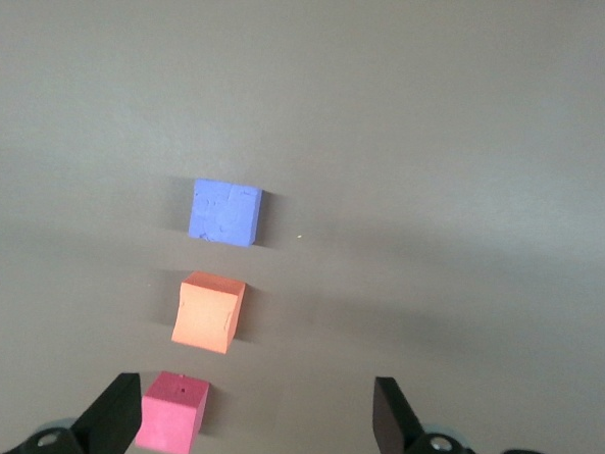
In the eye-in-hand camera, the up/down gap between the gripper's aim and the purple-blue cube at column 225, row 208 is 8.2 centimeters up.
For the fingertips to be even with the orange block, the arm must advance 22.9 centimeters.
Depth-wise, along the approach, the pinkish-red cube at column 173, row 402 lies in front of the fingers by 24.6 centimeters.
